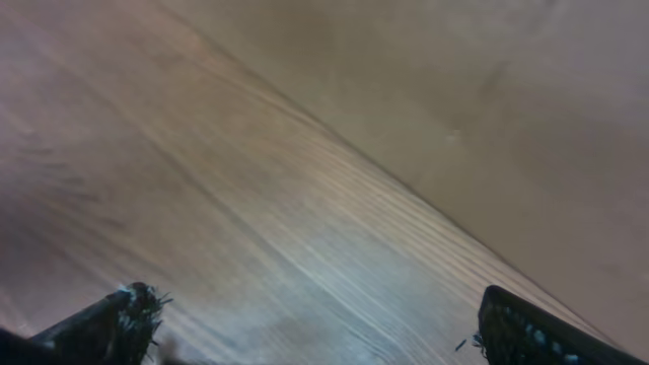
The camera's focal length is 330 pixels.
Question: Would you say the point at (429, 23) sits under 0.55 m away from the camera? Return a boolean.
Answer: true

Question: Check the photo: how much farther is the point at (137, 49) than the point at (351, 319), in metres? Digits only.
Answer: 0.143

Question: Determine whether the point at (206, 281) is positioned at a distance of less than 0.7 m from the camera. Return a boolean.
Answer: true

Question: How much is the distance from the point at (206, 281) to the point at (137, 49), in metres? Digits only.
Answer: 0.363

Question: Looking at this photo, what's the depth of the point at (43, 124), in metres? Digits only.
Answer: 0.416

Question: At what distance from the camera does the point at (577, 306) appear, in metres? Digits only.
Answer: 0.349

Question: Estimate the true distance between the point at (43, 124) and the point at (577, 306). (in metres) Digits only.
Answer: 0.666

